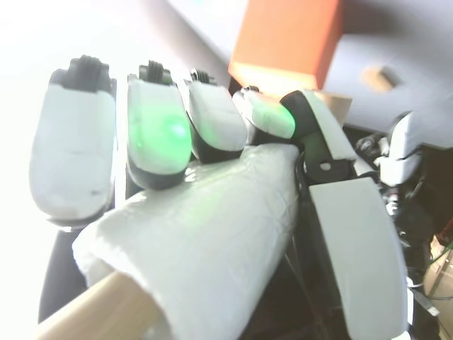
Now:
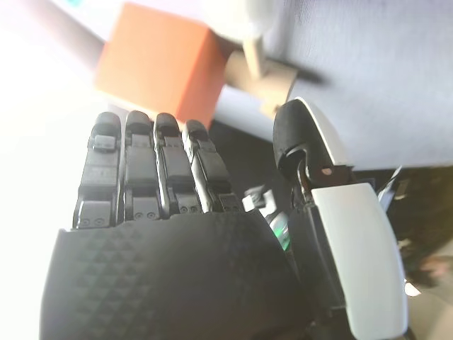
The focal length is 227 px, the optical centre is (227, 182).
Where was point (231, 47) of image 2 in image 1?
[359, 6]
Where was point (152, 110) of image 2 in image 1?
[291, 71]
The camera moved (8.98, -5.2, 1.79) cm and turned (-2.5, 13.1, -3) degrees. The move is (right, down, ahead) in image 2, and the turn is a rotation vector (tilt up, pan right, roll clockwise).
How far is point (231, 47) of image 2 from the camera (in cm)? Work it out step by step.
In image 1: (359, 6)
Lens distortion: too large to triangulate
Estimated depth ≈ 22.1 cm
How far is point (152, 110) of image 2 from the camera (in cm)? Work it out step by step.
In image 1: (291, 71)
Lens distortion: small
Corrected for the turn = (291, 71) rotated by (2.5, -13.1, 3) degrees = (244, 65)
Parallax in x = 244 − 152 = 92 px
Pixels from centre = 244 − 227 = 17 px
Depth = (focal length × move right − pixels from centre × move ahead) / parallax = (227 × 8.98 − 17 × 1.79) / 92 = (2038.46 − 30.43) / 92 = 2008.03 / 92 = 21.8 cm
